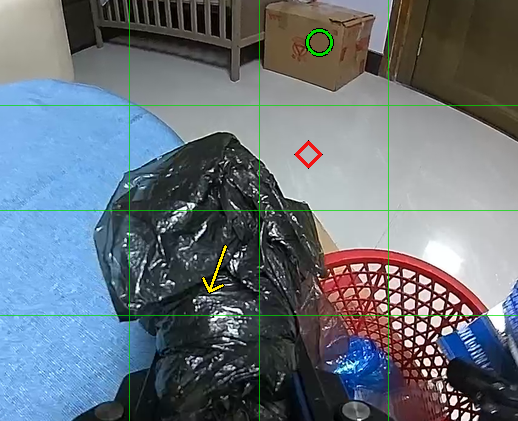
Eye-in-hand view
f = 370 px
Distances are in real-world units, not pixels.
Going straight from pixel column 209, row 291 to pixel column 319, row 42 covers 1861 mm.
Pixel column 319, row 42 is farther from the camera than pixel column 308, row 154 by 301 mm.
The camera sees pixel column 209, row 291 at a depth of 97 mm.
